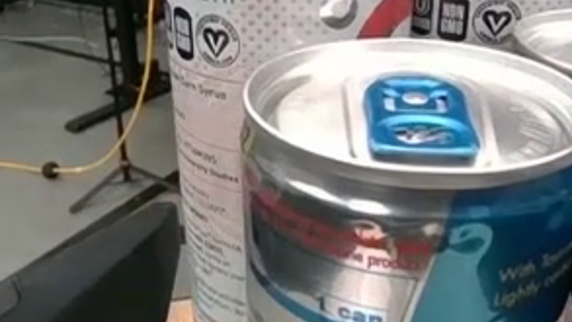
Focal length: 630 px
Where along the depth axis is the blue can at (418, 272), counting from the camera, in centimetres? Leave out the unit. 7.9
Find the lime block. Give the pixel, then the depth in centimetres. no lime block in view
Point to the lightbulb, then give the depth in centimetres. not found
